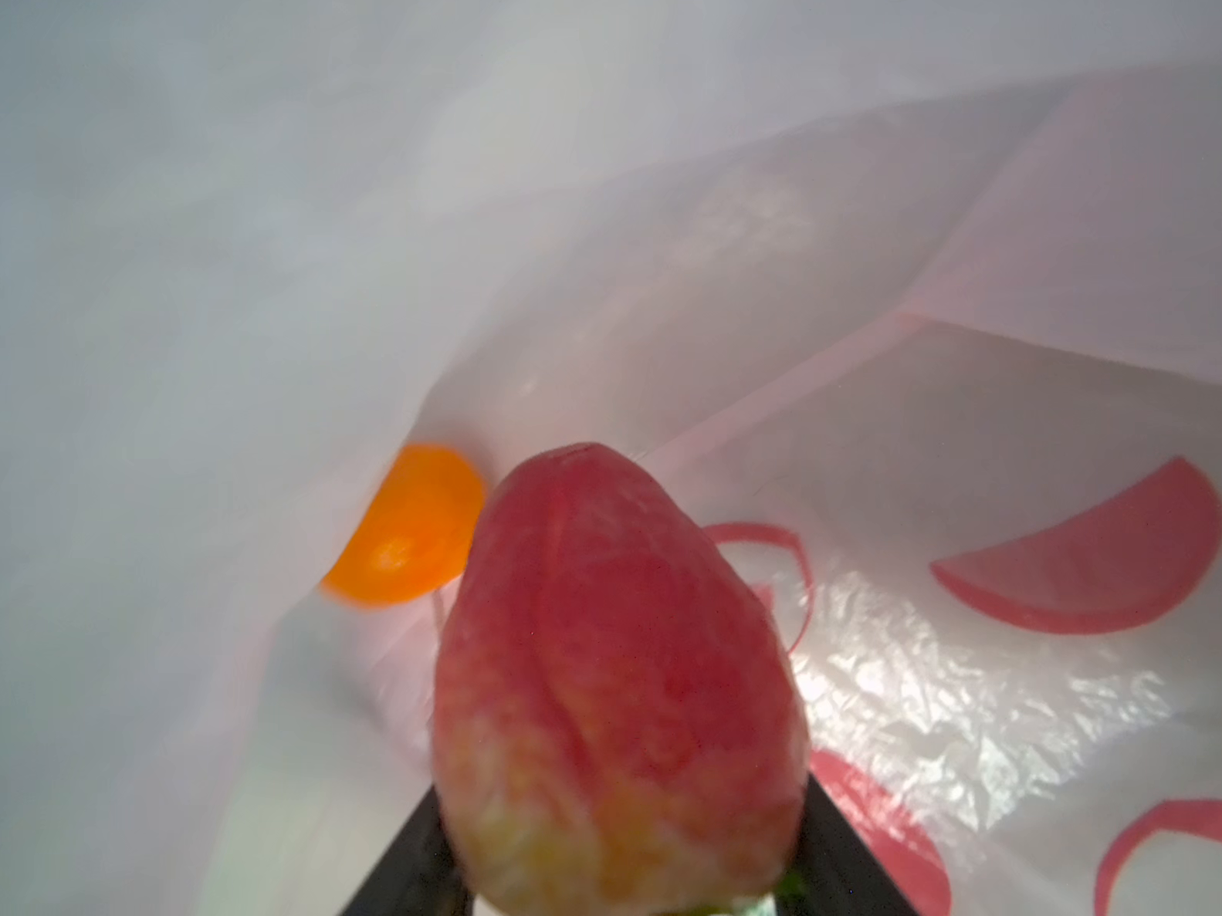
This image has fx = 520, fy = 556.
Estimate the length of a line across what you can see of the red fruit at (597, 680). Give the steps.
Physical span ≈ 5.3 cm
Edges: (436, 680), (792, 680)
Span in pixels = 792 - 436 = 356 px
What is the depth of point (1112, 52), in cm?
14.8
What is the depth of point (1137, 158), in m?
0.14
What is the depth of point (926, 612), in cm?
15.6
